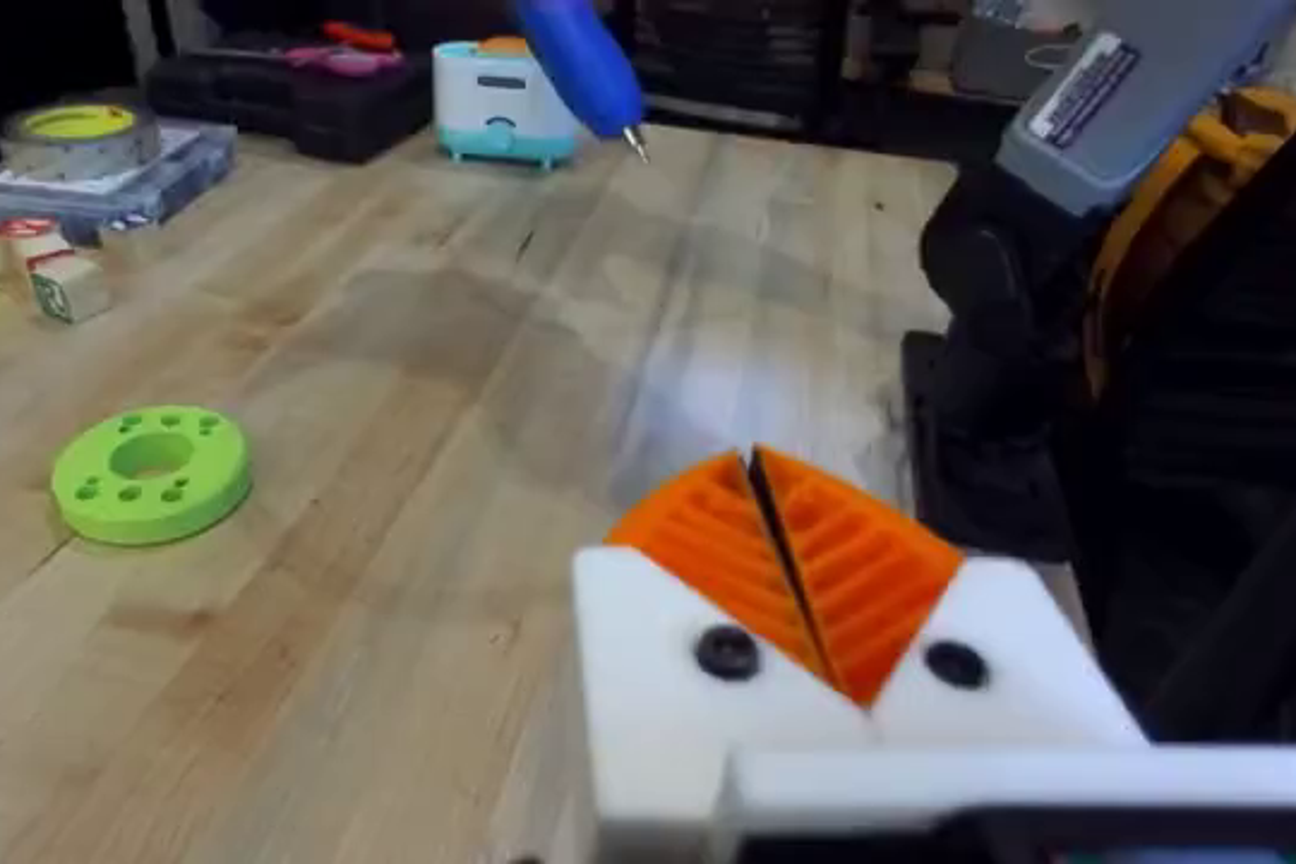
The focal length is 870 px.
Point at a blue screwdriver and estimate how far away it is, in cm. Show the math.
Location: (574, 46)
Endpoints: (560, 93), (623, 54)
Size in pixels = sqrt((623 - 560)^2 + (93 - 54)^2) = 74 px
Real size ≈ 4.1 cm
Depth = focal length * real size / size in pixels = 870 * 4.1 / 74 = 48.2 cm
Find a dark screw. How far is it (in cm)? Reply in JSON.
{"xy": [740, 661], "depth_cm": 11.3}
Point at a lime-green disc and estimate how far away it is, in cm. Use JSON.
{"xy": [152, 471], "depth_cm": 43.2}
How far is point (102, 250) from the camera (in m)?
0.631
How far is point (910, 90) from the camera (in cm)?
178.5
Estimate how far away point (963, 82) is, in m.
1.778
